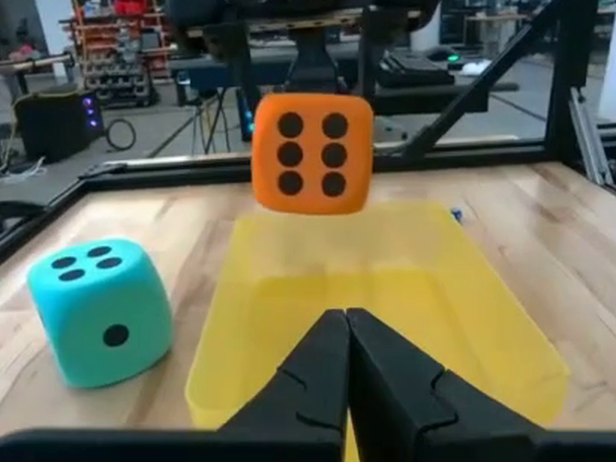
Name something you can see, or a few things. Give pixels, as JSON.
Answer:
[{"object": "tray", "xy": [373, 305]}]

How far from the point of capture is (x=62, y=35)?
4.994 metres

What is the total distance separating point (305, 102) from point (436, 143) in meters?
0.506

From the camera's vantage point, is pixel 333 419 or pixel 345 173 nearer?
pixel 333 419

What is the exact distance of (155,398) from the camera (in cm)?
32.6

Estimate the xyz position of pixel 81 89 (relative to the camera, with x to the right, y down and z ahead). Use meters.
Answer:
(-2.166, -1.355, 4.625)

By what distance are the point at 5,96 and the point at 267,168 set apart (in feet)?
18.982

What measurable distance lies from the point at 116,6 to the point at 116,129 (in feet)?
3.971

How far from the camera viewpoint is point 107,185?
0.763 metres

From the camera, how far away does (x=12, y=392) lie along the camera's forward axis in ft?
1.117

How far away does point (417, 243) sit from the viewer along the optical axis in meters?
0.467

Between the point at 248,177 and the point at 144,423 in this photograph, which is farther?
the point at 248,177

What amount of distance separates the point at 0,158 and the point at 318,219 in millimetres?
4849

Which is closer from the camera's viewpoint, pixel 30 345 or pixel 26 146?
pixel 30 345

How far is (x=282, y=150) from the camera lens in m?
0.325

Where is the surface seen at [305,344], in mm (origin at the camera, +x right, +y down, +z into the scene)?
(-1, 20, 86)

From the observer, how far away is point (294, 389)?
0.223ft

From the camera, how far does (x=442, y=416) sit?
2.39 inches
